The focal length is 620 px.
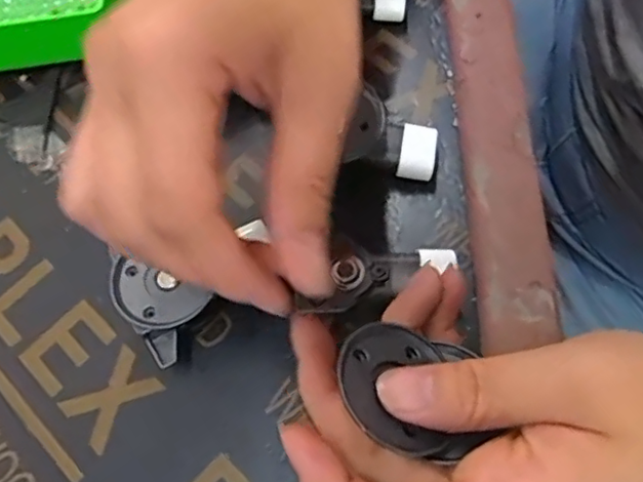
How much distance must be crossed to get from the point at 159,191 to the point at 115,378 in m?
0.134

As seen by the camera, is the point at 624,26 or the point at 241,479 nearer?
the point at 241,479

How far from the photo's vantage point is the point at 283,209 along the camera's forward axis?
0.169m

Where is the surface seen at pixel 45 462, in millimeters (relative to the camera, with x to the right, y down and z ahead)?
(-111, 89, 255)

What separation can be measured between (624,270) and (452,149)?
0.627ft

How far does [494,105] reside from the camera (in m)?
0.281

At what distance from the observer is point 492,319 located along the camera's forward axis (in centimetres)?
23.9

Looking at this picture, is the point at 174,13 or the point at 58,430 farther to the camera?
the point at 58,430

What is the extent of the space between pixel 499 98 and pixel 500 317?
4.16 inches

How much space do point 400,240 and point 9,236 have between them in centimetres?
18.4

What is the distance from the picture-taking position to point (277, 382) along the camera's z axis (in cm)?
25.1

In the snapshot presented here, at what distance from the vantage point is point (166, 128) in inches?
5.98

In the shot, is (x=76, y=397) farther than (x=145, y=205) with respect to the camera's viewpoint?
Yes

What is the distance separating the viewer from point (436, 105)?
0.295 metres

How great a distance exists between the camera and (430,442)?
179mm

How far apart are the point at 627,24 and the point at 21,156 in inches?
12.27

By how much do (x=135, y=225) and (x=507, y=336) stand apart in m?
0.147

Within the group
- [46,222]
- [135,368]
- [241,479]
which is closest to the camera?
[241,479]

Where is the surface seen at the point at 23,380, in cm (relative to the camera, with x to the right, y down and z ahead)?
(-12.7, 6.0, 26.9)

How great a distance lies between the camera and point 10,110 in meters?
0.326

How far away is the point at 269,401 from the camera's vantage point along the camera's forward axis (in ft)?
0.819

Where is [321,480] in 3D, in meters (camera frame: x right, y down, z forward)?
(0.000, 0.066, 0.169)

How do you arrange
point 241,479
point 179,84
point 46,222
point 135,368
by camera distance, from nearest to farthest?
point 179,84
point 241,479
point 135,368
point 46,222
